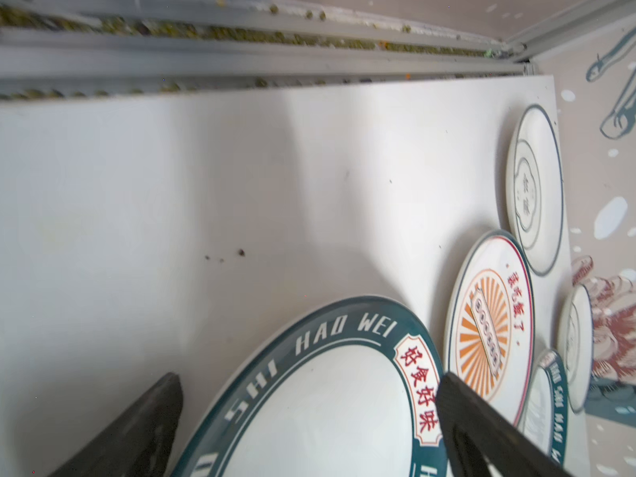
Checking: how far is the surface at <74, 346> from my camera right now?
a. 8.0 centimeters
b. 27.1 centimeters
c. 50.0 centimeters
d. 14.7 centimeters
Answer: a. 8.0 centimeters
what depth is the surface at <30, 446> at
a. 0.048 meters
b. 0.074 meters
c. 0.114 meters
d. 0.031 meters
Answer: b. 0.074 meters
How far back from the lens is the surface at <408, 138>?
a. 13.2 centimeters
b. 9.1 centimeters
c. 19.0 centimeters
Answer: c. 19.0 centimeters
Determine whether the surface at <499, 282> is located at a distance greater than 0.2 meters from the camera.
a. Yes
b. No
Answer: a. Yes
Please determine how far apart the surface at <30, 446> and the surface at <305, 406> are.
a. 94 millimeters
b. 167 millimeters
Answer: a. 94 millimeters
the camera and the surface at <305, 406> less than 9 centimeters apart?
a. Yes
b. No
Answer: b. No
